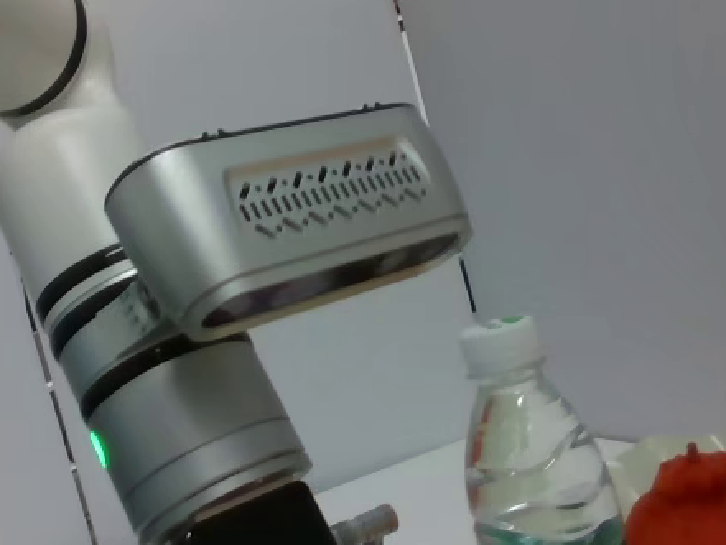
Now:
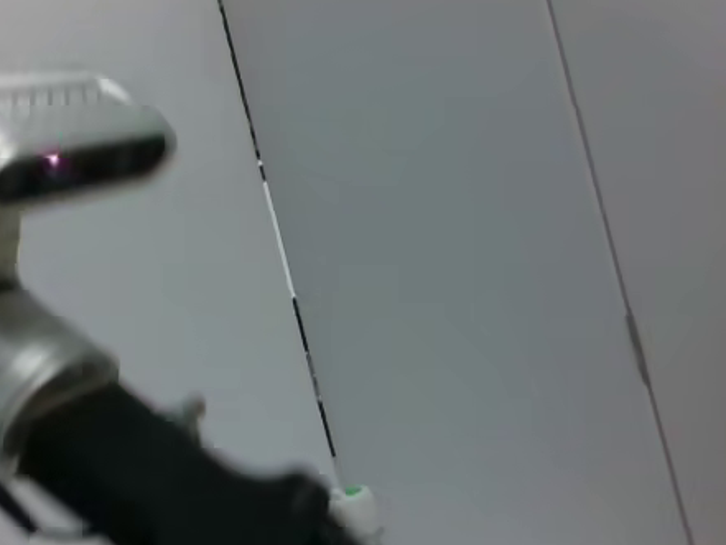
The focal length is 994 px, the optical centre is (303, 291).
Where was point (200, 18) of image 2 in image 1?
out of view
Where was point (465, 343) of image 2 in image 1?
[617, 183]
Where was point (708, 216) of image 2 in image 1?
out of view
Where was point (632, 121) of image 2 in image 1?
out of view
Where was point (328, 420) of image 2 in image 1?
[467, 271]
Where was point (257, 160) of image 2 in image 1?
[391, 1]
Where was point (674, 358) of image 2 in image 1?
out of view
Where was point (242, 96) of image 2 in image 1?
out of view
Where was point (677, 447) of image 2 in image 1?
out of view
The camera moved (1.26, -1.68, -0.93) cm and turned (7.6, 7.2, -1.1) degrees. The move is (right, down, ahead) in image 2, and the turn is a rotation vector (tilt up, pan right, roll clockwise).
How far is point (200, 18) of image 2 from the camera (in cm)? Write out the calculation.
In image 1: out of view, so can't triangulate
Depth ≈ 98.4 cm
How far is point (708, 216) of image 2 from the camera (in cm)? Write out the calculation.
In image 1: out of view, so can't triangulate
Depth ≈ 58.7 cm
